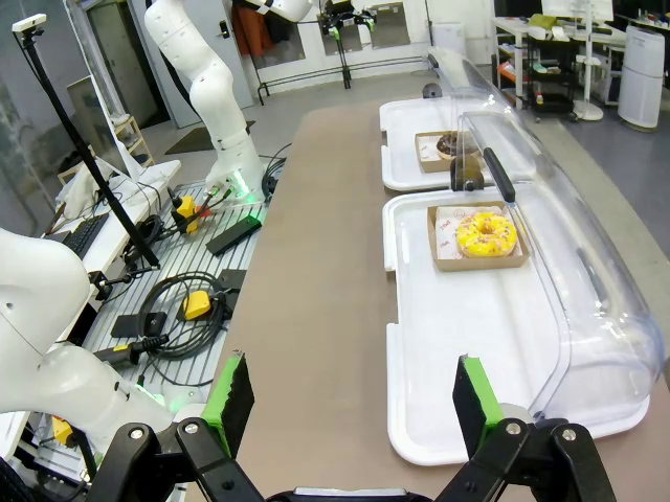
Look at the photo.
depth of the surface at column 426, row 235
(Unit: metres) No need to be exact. 0.60 metres
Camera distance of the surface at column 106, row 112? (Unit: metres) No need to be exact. 0.84 metres
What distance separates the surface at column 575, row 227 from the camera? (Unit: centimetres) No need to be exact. 31 centimetres
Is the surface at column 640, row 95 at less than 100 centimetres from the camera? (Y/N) N
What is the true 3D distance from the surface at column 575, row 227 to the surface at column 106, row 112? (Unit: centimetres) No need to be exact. 107 centimetres
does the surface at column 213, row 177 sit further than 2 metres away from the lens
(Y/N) N
